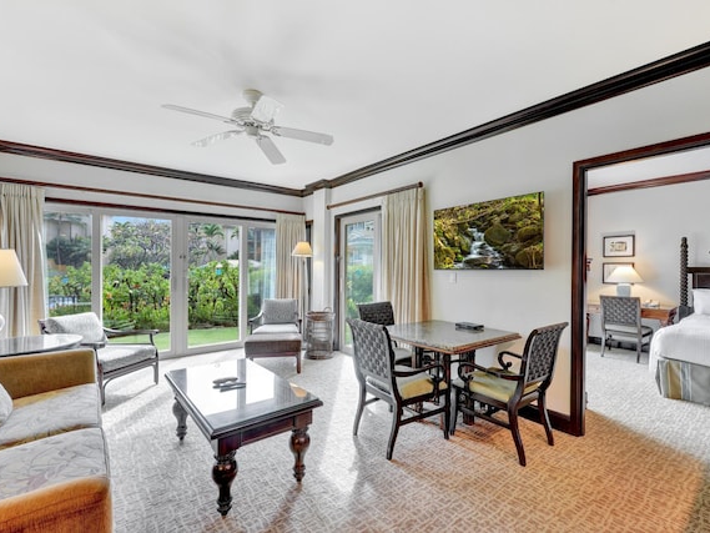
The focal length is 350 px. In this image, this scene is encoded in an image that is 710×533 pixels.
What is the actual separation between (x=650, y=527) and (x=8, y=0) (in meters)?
4.28

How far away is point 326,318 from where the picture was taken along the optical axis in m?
5.05

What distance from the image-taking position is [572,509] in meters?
1.88

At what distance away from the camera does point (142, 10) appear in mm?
1876

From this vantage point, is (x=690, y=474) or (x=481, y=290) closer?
(x=690, y=474)

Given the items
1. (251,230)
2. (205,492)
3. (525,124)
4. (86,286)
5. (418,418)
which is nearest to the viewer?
(205,492)

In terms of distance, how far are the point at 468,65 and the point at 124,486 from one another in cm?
346

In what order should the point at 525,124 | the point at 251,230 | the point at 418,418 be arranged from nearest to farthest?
1. the point at 418,418
2. the point at 525,124
3. the point at 251,230

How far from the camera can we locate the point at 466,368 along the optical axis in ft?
9.60

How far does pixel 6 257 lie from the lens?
8.92 ft

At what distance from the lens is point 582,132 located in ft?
8.86

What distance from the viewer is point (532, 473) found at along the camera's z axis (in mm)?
2217

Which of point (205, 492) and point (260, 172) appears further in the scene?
point (260, 172)

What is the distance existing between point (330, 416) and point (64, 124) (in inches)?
147

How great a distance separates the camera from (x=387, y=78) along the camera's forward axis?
250 cm

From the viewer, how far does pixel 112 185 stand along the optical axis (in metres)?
4.61

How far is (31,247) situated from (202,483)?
367cm

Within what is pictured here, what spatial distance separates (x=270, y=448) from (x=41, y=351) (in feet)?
6.25

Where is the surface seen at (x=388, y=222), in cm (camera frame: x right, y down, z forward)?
(44, -56, 444)

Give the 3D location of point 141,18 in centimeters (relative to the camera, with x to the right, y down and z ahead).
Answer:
(-116, -136, 194)

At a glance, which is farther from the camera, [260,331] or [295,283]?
[295,283]

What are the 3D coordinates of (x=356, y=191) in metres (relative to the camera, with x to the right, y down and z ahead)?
(0.02, -1.10, 5.12)

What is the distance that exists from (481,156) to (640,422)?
2.79 meters
